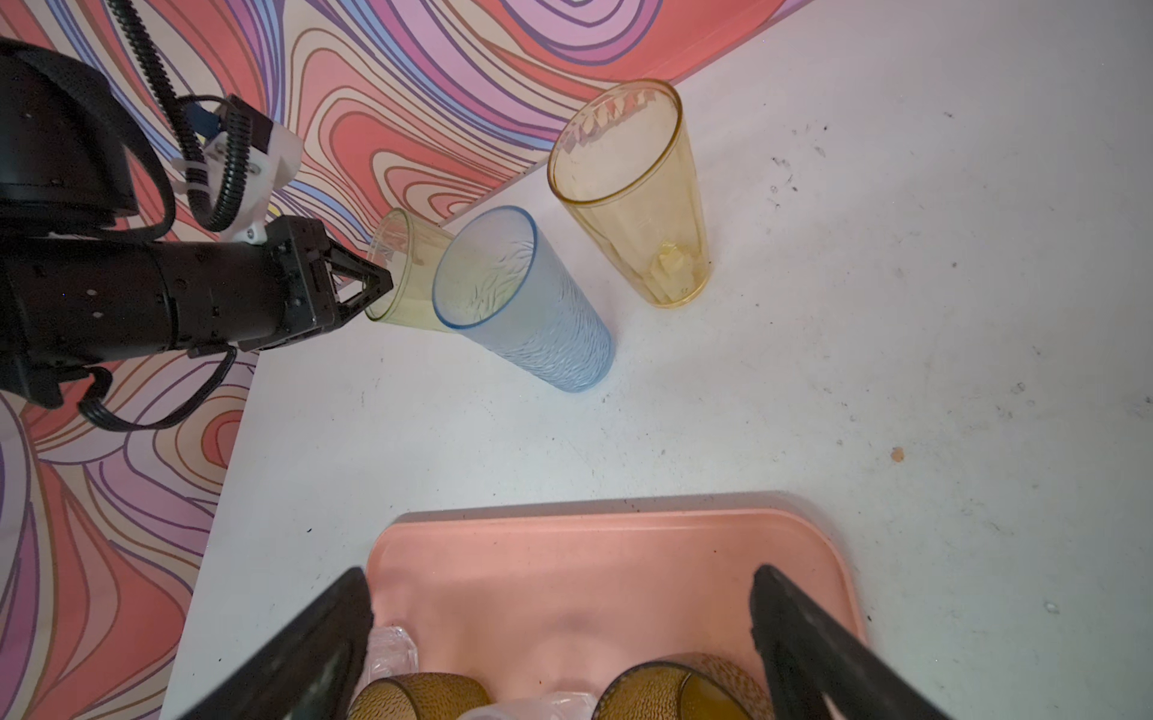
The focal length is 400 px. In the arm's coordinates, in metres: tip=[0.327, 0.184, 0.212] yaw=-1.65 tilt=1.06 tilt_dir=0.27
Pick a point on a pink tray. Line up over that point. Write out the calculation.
Pink tray: at (534, 606)
Spot straight below the gripper: (717, 586)
Error right in the picture ≈ -0.131 m
Error up in the picture ≈ -0.010 m
Picture right, in the arm's axes = (cos(yaw), sin(yaw)) = (cos(-1.65), sin(-1.65)) = (-0.079, -0.997)
Picture up, in the arm's axes = (-sin(yaw), cos(yaw)) = (0.997, -0.079)
Move = error right × picture right + error up × picture up = -0.131 × (-0.079, -0.997) + (-0.010) × (0.997, -0.079) = (0.000, 0.131) m
Target = tip + move = (0.327, 0.184) + (0.000, 0.131) = (0.327, 0.315) m
Distance to move = √(0.000² + 0.131²) = 0.131 m
Already lined up (within 0.02 m)? 0.131 ≥ 0.02, so no
